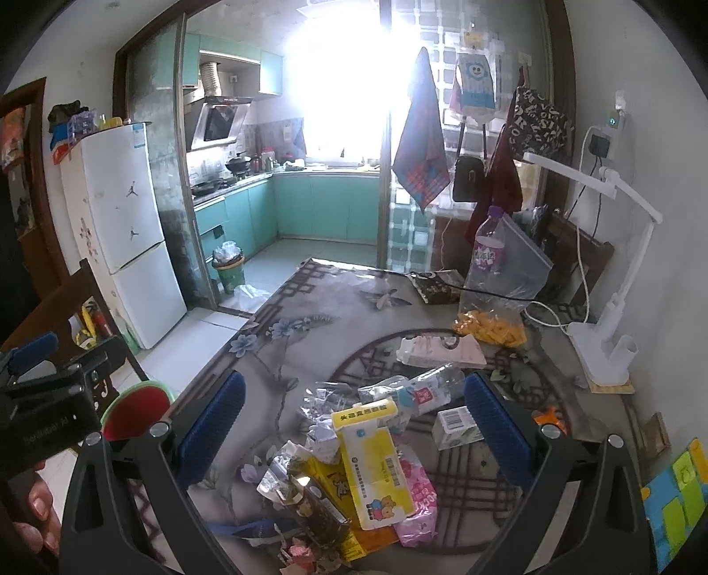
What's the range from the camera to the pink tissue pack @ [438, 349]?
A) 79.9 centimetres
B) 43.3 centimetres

B

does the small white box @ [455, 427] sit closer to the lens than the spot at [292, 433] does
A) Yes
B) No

A

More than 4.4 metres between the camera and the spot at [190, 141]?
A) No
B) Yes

A

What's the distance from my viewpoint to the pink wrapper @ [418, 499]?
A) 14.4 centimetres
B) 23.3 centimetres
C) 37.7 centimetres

B

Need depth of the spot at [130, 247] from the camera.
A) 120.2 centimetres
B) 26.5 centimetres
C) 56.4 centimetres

A

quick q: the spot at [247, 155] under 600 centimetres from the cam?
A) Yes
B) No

A

